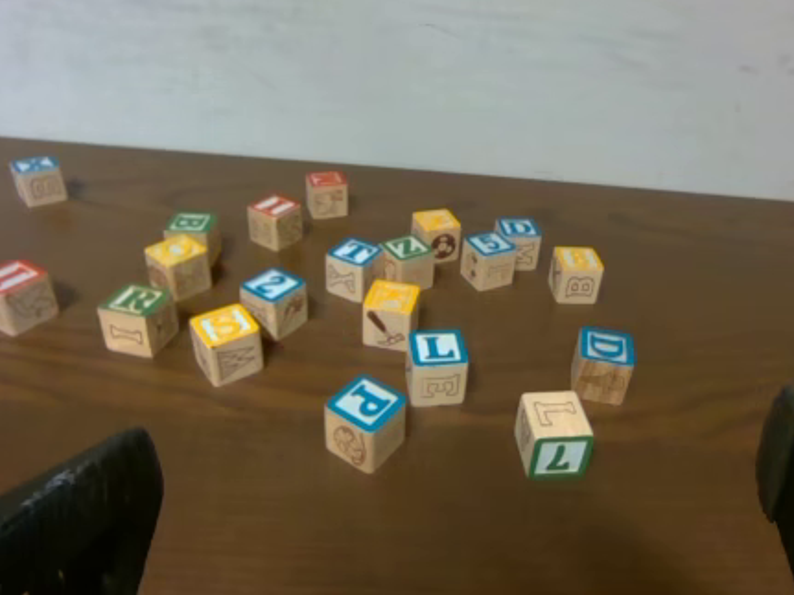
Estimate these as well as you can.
depth reading for the yellow-faced cube located at 225,330 (m): 0.330
farther from lens, the block located at 369,406 or the blue-edged cube located at 273,297: blue-edged cube
the block located at 369,406–the yellow-faced cube located at 225,330 distance (m): 0.101
the yellow-faced cube located at 225,330 grip opening (m): 0.035
